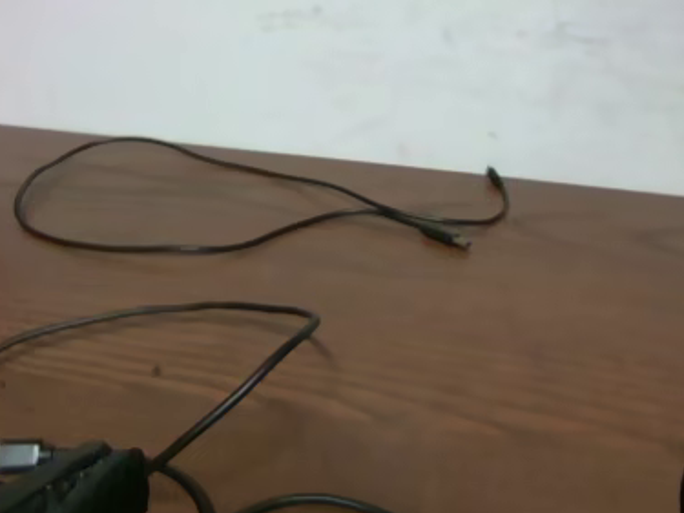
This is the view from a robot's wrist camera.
Please give distance of the spot at x=482, y=351 from the spot at x=351, y=205. Use inches.
Answer:
8.6
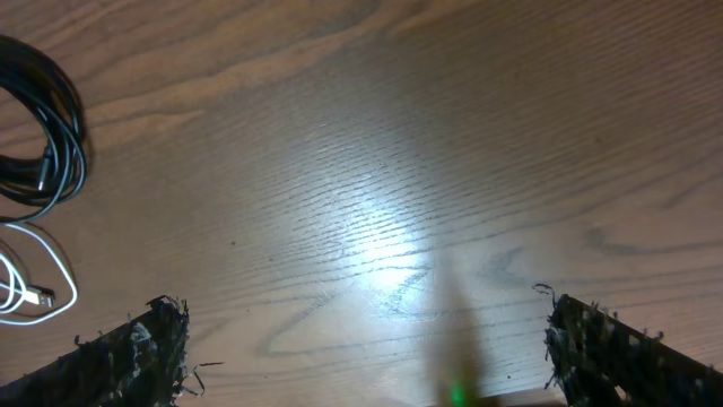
Please give distance of the spot at x=218, y=320 from the spot at x=598, y=348. Use inches.
Answer:
13.3
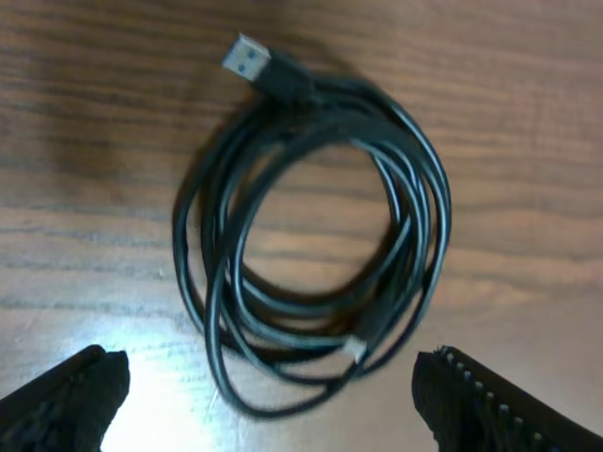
Please give distance of the spot at x=49, y=362 from the spot at x=199, y=301. Use inches.
Answer:
2.3
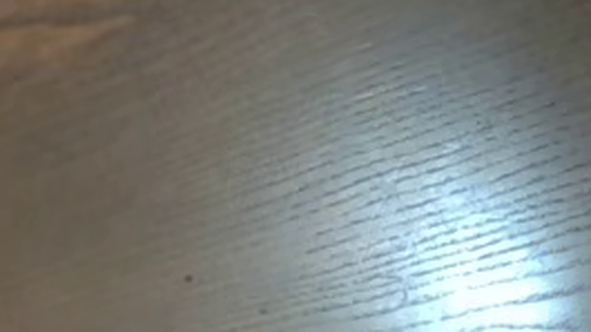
Please give distance of the spot at x=90, y=179 from the spot at x=442, y=159. Use inches.
Answer:
5.7
